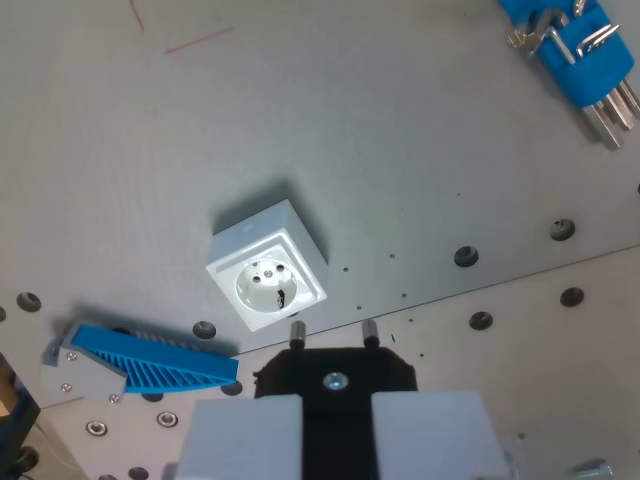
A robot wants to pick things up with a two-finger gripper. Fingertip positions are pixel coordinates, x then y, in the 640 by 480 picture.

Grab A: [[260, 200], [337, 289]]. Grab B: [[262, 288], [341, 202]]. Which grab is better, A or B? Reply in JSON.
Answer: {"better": "A", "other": "finger_hits_object"}

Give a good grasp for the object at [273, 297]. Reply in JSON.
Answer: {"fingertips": [[199, 257], [323, 239]]}

